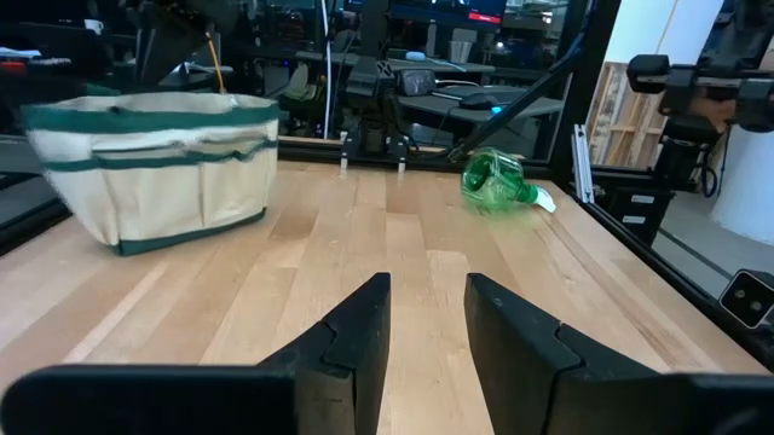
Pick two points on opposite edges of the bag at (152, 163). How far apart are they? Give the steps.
True size ≈ 16.0 cm
Edge pixels: (149, 93), (157, 246)
Size in pixels = sqrt((157 - 149)^2 + (246 - 93)^2) = 153 px
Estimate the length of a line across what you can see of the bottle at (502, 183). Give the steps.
True size ≈ 16.0 cm
Edge pixels: (464, 168), (554, 205)
Size in pixels = sqrt((554 - 464)^2 + (205 - 168)^2) = 97 px
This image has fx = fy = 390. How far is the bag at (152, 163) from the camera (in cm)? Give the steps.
Distance from the camera = focal length * true size / size in pixels = 390 * 16.0 / 153 = 40.8 cm
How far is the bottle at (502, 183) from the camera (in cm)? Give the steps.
Distance from the camera = focal length * true size / size in pixels = 390 * 16.0 / 97 = 64.3 cm
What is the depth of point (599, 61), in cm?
67.7
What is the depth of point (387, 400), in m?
0.275
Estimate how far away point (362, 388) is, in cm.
6.3
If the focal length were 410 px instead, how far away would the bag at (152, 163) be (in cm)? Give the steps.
Distance from the camera = focal length * true size / size in pixels = 410 * 16.0 / 153 = 42.9 cm
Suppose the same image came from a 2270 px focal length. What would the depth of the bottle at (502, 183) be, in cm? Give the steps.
Distance from the camera = focal length * true size / size in pixels = 2270 * 16.0 / 97 = 374.4 cm
